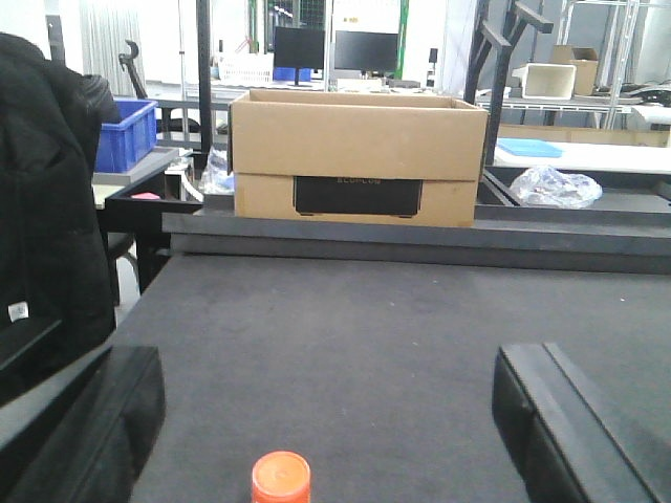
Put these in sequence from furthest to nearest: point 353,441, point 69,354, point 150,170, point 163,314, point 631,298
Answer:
point 150,170 → point 69,354 → point 631,298 → point 163,314 → point 353,441

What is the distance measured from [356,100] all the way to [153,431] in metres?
1.02

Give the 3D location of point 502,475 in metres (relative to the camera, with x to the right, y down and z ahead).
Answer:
(0.174, 0.239, 0.508)

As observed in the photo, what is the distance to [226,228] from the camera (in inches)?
37.17

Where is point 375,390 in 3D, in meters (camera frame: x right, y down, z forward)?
(0.063, 0.192, 0.621)

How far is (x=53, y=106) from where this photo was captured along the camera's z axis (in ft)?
3.35

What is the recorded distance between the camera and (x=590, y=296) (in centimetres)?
87.8

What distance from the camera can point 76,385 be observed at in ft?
0.29

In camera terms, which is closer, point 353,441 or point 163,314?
point 353,441

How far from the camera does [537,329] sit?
0.77 meters

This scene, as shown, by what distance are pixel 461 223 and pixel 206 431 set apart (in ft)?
2.06

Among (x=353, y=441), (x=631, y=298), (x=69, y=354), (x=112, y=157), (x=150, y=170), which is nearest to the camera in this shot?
(x=353, y=441)

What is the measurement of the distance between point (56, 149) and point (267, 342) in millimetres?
600

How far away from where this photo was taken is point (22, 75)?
100.0cm

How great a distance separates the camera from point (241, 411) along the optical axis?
0.58 m

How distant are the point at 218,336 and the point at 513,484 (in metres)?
0.40

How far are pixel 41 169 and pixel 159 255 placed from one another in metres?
0.51

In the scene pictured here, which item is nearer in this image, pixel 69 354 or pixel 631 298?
pixel 631 298

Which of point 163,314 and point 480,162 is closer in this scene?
point 163,314

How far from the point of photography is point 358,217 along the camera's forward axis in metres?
0.97

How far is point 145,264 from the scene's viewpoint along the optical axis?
1.42 metres

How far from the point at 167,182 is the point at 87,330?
0.60 m

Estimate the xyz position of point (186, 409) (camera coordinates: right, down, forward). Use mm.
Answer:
(-152, 200, 579)
